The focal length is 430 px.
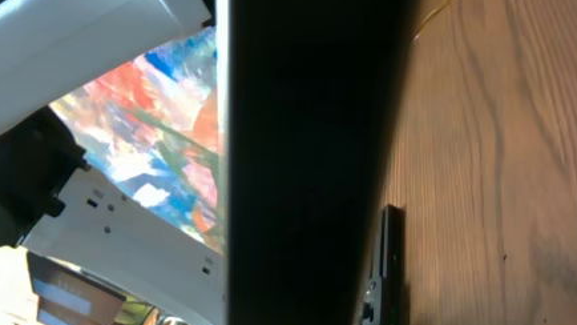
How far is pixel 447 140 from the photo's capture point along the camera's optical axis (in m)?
0.534

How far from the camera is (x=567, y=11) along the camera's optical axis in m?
0.447

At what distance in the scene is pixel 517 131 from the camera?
43.3 cm

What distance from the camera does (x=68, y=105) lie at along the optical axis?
103.5 cm

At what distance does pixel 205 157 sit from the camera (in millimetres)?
1112

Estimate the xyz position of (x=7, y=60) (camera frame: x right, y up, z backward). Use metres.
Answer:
(-0.146, 0.053, -0.216)

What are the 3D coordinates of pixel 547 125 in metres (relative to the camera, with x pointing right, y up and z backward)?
(0.235, 0.033, -0.403)

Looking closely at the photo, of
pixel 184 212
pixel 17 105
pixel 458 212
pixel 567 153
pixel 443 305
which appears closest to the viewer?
pixel 17 105

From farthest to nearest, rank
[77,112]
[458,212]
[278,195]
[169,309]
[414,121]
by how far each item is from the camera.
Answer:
[77,112] → [414,121] → [458,212] → [169,309] → [278,195]

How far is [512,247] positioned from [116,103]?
89.7cm

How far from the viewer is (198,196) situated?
1.237m

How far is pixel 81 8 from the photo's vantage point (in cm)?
19.9

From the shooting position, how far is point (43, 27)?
0.206 meters

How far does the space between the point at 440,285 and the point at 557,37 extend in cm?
27.2

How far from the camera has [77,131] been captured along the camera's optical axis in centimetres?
109.7

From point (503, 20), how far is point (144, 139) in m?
0.843

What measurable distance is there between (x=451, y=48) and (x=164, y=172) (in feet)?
2.695

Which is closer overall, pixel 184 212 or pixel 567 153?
pixel 567 153

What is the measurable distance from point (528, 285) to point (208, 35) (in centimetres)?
69.1

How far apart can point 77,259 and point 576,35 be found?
0.479 m

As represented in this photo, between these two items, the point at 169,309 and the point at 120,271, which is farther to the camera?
the point at 169,309

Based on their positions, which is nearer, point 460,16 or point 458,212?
point 458,212

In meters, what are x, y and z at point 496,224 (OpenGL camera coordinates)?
(0.190, -0.057, -0.403)
